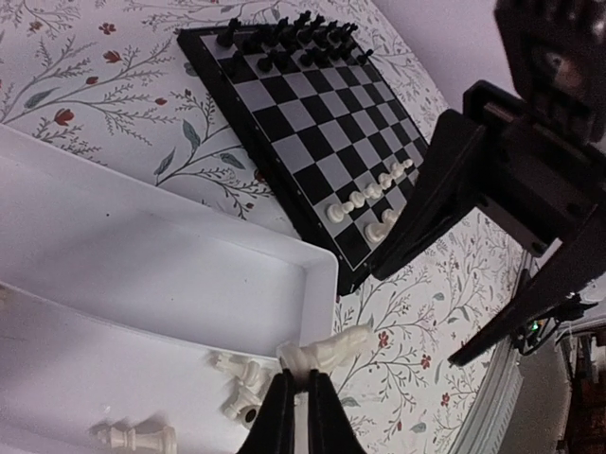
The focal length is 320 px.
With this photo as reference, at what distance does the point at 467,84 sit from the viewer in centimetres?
60.0

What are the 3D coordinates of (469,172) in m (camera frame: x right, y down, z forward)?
(0.077, -0.023, 0.133)

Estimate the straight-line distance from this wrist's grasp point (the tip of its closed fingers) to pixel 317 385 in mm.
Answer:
13

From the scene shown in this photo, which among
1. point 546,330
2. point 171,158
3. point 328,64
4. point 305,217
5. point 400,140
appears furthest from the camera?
point 546,330

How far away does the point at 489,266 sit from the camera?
18.37 inches

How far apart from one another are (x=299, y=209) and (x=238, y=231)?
6.4 cm

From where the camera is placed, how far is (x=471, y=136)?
119 millimetres

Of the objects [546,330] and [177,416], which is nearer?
[177,416]

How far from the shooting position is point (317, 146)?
293 millimetres

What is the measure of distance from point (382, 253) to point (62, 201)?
190mm

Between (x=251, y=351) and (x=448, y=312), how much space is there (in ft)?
0.86

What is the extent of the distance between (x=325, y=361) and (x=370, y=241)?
206mm

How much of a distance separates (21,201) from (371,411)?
1.030ft

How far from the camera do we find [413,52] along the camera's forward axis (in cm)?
63.5

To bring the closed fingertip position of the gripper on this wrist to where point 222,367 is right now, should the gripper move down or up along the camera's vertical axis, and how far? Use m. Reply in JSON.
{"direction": "down", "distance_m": 0.043}

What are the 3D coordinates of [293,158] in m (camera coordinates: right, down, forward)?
(-0.006, -0.054, 0.271)

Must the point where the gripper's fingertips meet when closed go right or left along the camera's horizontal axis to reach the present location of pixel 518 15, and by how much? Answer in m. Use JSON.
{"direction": "right", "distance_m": 0.052}

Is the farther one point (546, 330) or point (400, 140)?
point (546, 330)

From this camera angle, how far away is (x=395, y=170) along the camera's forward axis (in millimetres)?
346

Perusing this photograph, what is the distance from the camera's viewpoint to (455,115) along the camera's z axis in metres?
0.12

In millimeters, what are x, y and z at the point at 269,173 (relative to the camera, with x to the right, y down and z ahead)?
(-25, -40, 260)

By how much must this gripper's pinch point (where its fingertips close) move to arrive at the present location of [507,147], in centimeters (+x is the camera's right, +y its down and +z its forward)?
(8.5, -8.3, 2.0)

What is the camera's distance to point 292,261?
0.25 meters

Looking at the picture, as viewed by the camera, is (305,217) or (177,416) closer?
(177,416)

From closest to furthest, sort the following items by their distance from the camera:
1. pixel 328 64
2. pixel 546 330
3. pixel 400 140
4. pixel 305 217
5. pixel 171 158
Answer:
pixel 171 158 → pixel 305 217 → pixel 328 64 → pixel 400 140 → pixel 546 330

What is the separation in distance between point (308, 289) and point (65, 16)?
0.33 meters

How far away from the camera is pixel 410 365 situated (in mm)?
293
